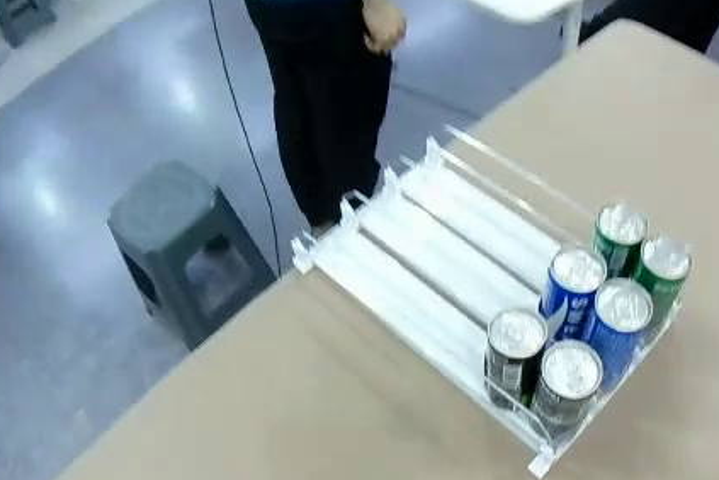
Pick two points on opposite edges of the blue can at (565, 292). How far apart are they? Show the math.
Physical size ≈ 4.6 cm
Edges: (546, 286), (594, 303)
Size in pixels = sqrt((594 - 546)^2 + (303 - 286)^2) = 51 px
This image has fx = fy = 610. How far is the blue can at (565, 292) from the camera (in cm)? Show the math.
Distance from the camera = focal length * physical size / size in pixels = 610 * 4.6 / 51 = 55.0 cm
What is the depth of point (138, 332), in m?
1.743
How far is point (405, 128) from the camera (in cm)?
213.4
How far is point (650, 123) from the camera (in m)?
0.820
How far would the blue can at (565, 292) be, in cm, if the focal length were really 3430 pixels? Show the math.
Distance from the camera = focal length * physical size / size in pixels = 3430 * 4.6 / 51 = 309.4 cm
